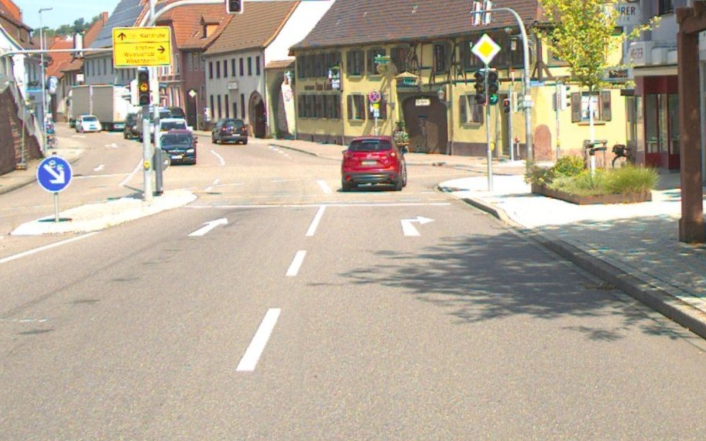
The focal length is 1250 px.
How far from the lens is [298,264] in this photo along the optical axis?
50.6ft

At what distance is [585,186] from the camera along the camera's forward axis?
1037 inches

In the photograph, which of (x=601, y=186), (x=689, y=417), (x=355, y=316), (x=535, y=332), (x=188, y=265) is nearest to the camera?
(x=689, y=417)

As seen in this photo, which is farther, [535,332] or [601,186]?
[601,186]

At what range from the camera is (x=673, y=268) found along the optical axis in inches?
528

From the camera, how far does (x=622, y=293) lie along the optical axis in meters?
12.6

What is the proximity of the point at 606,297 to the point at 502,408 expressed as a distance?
17.4 ft

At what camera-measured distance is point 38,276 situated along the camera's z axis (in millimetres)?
14562

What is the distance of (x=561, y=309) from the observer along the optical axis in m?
11.4

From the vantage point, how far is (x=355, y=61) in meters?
74.9

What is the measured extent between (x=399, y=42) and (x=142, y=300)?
59.7 m

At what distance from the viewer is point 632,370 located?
836 cm

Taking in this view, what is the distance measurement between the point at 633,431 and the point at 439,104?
6248 centimetres

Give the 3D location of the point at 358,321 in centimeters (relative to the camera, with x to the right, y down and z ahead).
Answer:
(6, 81, 1071)

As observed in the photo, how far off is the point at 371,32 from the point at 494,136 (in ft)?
41.6

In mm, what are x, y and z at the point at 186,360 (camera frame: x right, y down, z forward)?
(-1137, 916, 8836)

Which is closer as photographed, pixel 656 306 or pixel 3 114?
pixel 656 306

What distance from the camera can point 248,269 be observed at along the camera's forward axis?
50.2ft

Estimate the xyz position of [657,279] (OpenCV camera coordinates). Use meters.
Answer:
(3.10, 0.58, 12.57)

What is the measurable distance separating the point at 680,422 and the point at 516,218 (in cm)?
1705

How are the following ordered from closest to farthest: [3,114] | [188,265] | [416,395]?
[416,395] < [188,265] < [3,114]

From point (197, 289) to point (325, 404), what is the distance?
19.8ft

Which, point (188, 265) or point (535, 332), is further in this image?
point (188, 265)
